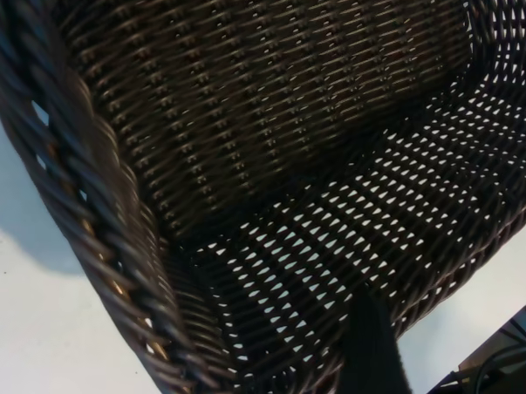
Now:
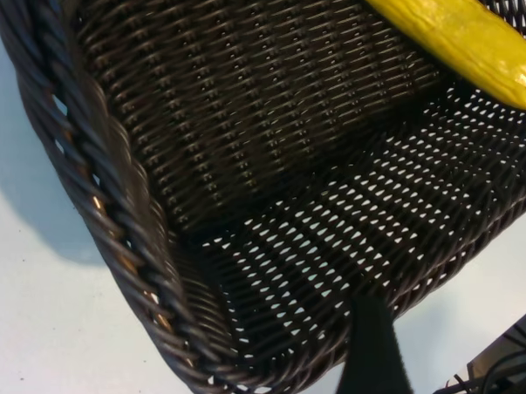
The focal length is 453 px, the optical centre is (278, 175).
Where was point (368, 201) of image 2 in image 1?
[371, 204]
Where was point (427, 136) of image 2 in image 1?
[431, 134]
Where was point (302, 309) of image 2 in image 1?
[304, 323]
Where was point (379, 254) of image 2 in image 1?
[384, 262]
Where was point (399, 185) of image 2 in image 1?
[403, 186]
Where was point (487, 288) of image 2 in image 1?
[482, 282]
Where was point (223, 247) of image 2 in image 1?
[218, 254]
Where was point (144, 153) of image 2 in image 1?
[133, 155]
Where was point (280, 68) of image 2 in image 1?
[279, 62]
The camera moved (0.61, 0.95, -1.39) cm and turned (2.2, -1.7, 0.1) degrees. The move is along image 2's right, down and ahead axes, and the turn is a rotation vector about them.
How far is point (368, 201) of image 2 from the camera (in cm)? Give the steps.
Same point in image 1: (371, 204)
Lens distortion: small
Corrected for the turn = (371, 204) rotated by (-2.2, 1.7, -0.1) degrees = (385, 222)
Shift in y = 222 − 201 = 21 px
Pixels from centre = 222 − 175 = 47 px
Depth = (focal length × move down − pixels from centre × move ahead) ÷ shift = (453 × 0.95 − 47 × (-1.39)) ÷ 21 = (430.35 − (-65.33)) ÷ 21 = 495.68 ÷ 21 = 23.6 cm
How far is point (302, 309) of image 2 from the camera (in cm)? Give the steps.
Same point in image 1: (304, 323)
Lens distortion: small
Corrected for the turn = (304, 323) rotated by (-2.2, 1.7, -0.1) degrees = (318, 343)
Shift in y = 343 − 309 = 34 px
Pixels from centre = 343 − 175 = 168 px
Depth = (focal length × move down − pixels from centre × move ahead) ÷ shift = (453 × 0.95 − 168 × (-1.39)) ÷ 34 = (430.35 − (-233.52)) ÷ 34 = 663.87 ÷ 34 = 19.5 cm
